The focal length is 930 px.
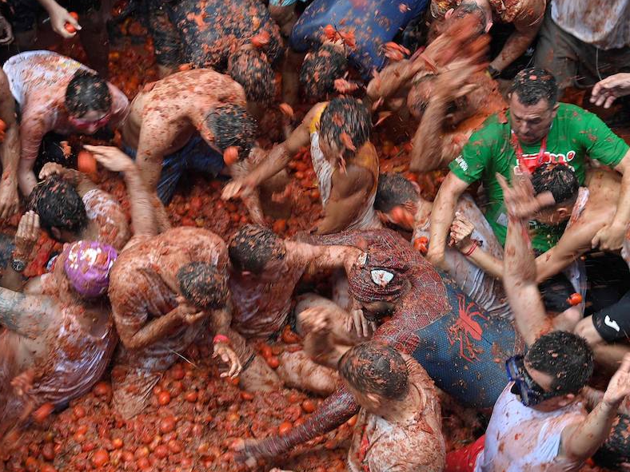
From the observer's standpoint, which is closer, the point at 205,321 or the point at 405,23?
the point at 205,321

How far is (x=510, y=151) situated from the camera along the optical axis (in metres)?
5.10

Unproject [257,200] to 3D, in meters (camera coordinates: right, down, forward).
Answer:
(-0.34, -0.21, 5.46)

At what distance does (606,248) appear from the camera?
4846mm

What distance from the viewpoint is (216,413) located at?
16.1 feet

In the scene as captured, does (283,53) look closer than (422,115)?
No

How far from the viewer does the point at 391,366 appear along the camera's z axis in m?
3.81

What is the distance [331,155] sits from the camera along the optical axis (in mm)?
4914

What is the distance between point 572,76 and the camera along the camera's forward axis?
20.3 ft

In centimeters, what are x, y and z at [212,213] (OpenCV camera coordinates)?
(-64, -14, 581)

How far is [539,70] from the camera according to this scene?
4884mm

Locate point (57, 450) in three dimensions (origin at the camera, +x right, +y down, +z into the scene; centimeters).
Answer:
(-133, 111, 475)

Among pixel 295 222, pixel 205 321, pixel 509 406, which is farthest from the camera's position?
pixel 295 222

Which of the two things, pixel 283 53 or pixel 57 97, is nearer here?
pixel 57 97

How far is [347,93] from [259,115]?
56 cm

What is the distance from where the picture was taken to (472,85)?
5.35 metres

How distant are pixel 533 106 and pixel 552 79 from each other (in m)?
0.18

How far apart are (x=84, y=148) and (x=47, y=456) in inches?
76.8

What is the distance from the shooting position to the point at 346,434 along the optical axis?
4747mm

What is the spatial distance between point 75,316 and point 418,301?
172cm

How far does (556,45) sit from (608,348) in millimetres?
2148

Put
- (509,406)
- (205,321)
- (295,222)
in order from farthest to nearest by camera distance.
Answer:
(295,222)
(205,321)
(509,406)

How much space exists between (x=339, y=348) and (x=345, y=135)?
1090mm
